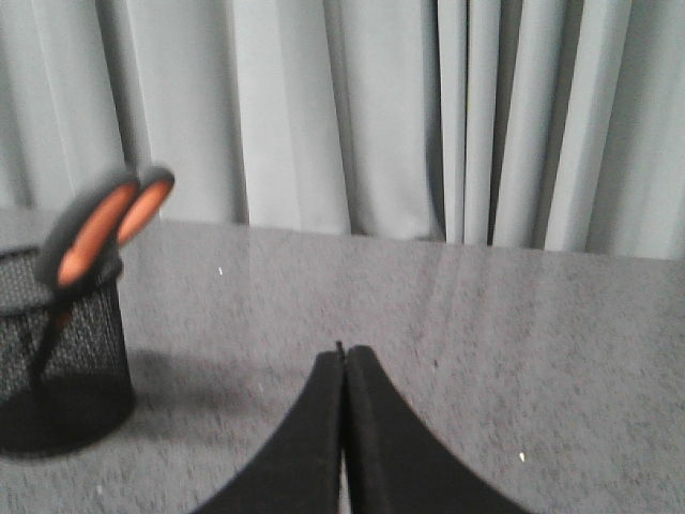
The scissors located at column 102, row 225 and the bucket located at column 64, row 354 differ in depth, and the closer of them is the scissors.
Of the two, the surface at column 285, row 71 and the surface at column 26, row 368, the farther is the surface at column 285, row 71.
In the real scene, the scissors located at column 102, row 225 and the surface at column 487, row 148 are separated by 463 mm, point to point.
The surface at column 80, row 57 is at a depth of 611 mm.
